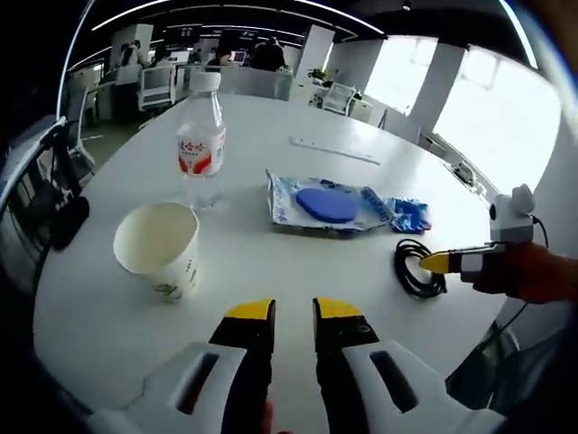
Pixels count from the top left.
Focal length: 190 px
Operator: What distance separates the spot at pixel (198,167) from the camera (millimeters)?
Robot: 187 mm
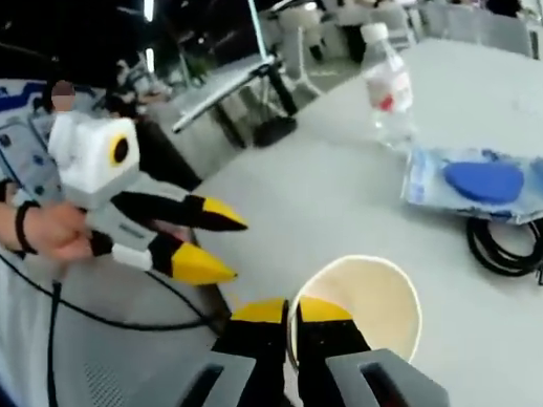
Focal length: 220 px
Operator: What distance separates the spot at pixel (204,304) from the camera (millimeters)?
Robot: 245 mm
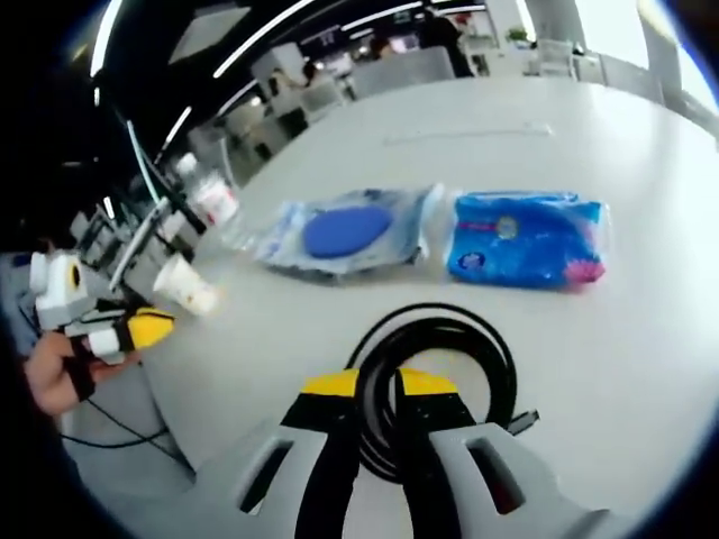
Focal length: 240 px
Operator: What distance separates the spot at pixel (519,355) from the camera (millimeters)?
Robot: 118 mm
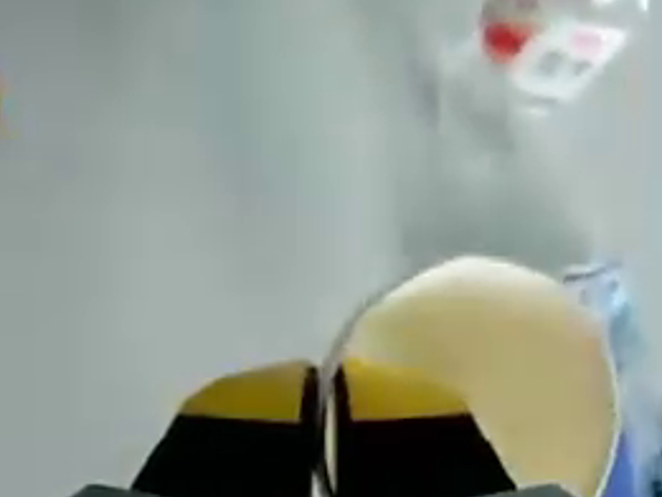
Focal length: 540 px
Operator: What distance separates the spot at pixel (602,462) from the camera (millimeters)?
Robot: 110 mm
